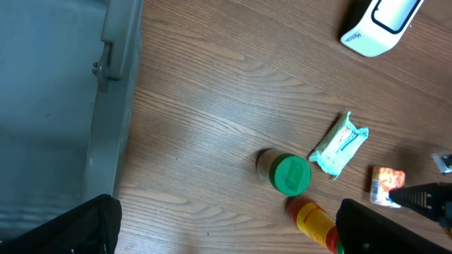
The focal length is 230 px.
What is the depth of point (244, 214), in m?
0.44
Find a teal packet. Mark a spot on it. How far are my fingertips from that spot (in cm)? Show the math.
Where the fingertips would meet: at (224, 208), depth ≈ 9.5 cm
Teal packet: at (335, 151), depth ≈ 44.2 cm
Forward = object depth - fingertip depth = 44.2 - 9.5 = 34.7 cm
Right of the fingertips ≈ 21.0 cm
Down from the fingertips ≈ 1.2 cm
Distance = √(forward² + right² + down²) = √(34.7² + 21.0² + 1.2²) = 40.6 cm
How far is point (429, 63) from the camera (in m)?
0.52
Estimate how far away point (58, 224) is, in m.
0.07
